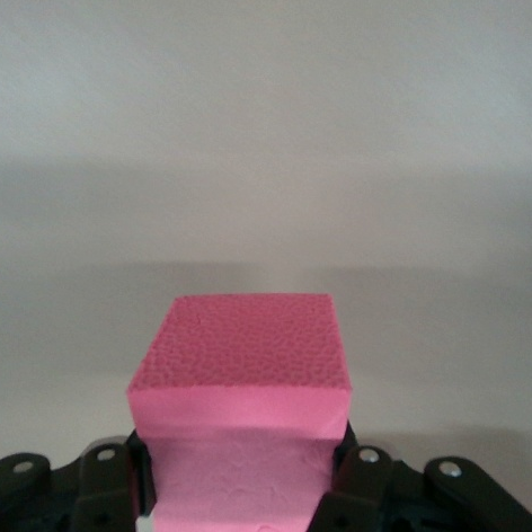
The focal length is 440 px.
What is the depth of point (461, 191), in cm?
23.8
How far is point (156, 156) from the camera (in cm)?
23.8
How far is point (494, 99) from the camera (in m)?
0.22
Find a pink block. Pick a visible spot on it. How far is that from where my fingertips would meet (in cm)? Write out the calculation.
Where the fingertips would meet: pixel (248, 431), depth ≈ 16.4 cm
Pink block: pixel (239, 391), depth ≈ 11.7 cm
Ahead = object depth - fingertip depth = 11.7 - 16.4 = -4.7 cm
Right of the fingertips ≈ 0.0 cm
Down from the fingertips ≈ -2.9 cm
Straight-line distance = √(ahead² + right² + down²) = √((-4.7)² + 0.0² + (-2.9)²) = 5.5 cm
